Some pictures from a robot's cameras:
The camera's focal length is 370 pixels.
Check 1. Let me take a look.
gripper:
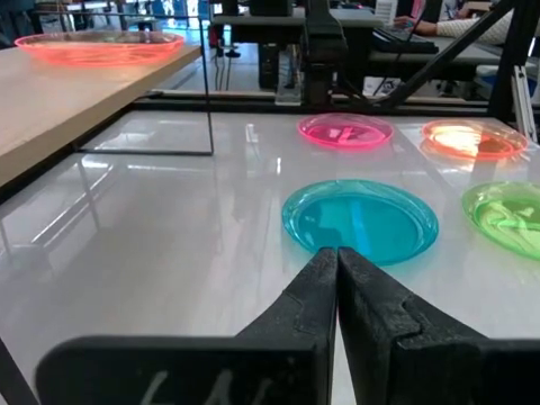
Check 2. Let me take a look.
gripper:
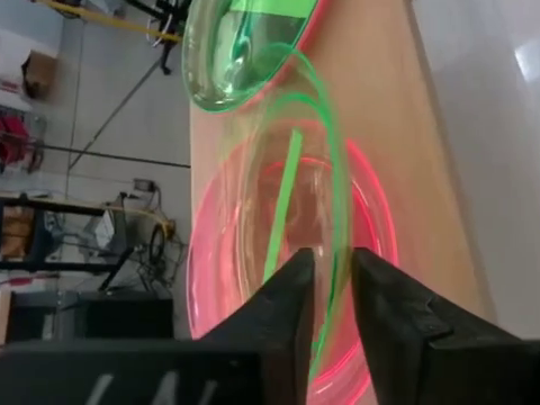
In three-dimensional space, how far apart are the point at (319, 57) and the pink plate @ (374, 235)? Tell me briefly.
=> About 115 millimetres.
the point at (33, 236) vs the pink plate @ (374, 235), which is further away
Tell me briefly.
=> The point at (33, 236).
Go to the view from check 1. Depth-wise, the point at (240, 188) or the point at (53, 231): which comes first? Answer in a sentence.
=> It's the point at (53, 231).
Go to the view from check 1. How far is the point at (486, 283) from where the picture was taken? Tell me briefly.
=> Roughly 302 millimetres.
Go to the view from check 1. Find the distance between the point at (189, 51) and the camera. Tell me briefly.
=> Close to 432 millimetres.
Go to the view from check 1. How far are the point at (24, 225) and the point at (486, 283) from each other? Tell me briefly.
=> About 458 millimetres, straight-line.
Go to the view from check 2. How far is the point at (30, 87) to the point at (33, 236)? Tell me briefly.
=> Looks like 3810 millimetres.
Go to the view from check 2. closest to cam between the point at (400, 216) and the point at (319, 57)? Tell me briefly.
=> The point at (400, 216), I think.
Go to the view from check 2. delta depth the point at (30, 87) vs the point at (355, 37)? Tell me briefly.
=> Roughly 5305 millimetres.
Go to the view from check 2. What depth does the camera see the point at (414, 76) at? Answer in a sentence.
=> The point at (414, 76) sits about 165 millimetres away.
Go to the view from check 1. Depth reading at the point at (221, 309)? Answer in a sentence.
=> I'd say 290 millimetres.
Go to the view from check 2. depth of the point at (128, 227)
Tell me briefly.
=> 2681 millimetres from the camera.
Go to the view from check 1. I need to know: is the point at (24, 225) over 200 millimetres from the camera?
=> yes
